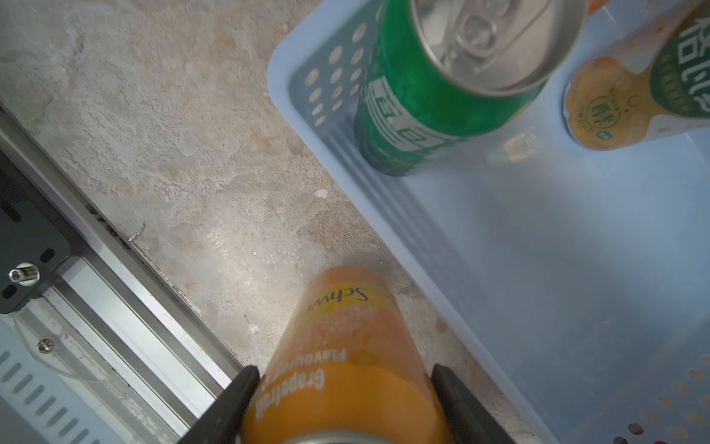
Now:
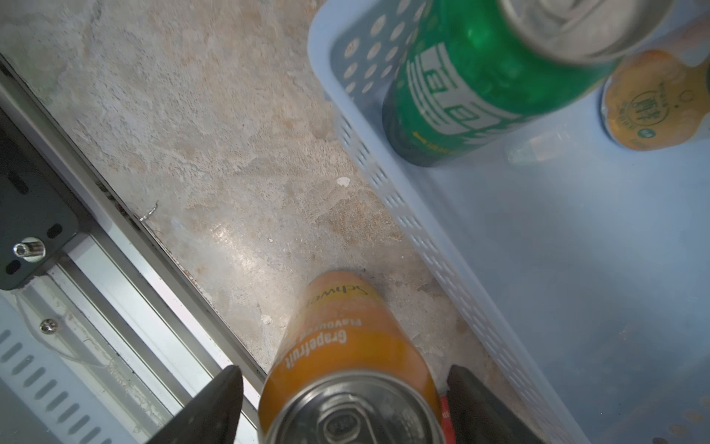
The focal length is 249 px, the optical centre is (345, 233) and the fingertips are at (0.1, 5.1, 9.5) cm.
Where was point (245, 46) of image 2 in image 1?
[222, 70]
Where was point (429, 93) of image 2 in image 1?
[383, 117]
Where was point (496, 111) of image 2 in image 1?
[438, 134]
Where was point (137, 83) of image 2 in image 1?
[121, 111]
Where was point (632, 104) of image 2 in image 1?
[588, 109]
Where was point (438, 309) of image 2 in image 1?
[418, 311]
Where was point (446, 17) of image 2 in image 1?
[386, 55]
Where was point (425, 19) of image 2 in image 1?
[376, 46]
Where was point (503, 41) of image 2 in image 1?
[432, 79]
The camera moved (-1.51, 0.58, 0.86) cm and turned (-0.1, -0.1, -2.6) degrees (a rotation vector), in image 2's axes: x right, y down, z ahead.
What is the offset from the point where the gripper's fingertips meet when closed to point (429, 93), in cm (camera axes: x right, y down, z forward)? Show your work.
In image 1: (383, 117)
Lens distortion: small
Without the rotation = (383, 117) rotated by (0.1, 0.1, 2.6) degrees = (389, 118)
Parallax in x = 389 - 429 = -40 px
Pixels from centre = 389 - 345 = 44 px
Depth = (focal length * move right - pixels from centre * move ahead) / parallax = (249 * (-1.51) - 44 * 0.86) / (-40) = (-375.99 - 37.84) / (-40) = -413.83 / (-40) = 10.3 cm
Right of the camera: about 3.5 cm
Down from the camera: about -5.4 cm
From the fingertips = (right, down, depth) - fingertips = (3.5, -5.4, 10.3) - (0.1, 5.1, 9.5) = (3.4, -10.5, 0.8) cm
Would the fingertips close on that exact spot? no
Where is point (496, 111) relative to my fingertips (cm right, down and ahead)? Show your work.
In image 1: (438, 134)
Lens distortion: small
Without the rotation = (438, 134) rotated by (0.1, 0.1, 2.6) degrees = (443, 138)
Parallax in x = 443 - 496 = -53 px
Pixels from centre = 443 - 345 = 98 px
Depth = (focal length * move right - pixels from centre * move ahead) / parallax = (249 * (-1.51) - 98 * 0.86) / (-53) = (-375.99 - 84.28) / (-53) = -460.27 / (-53) = 8.7 cm
Right of the camera: about 5.3 cm
Down from the camera: about -4.0 cm
From the fingertips = (right, down, depth) - fingertips = (5.3, -4.0, 8.7) - (0.1, 5.1, 9.5) = (5.2, -9.1, -0.8) cm
Would the fingertips close on that exact spot? no
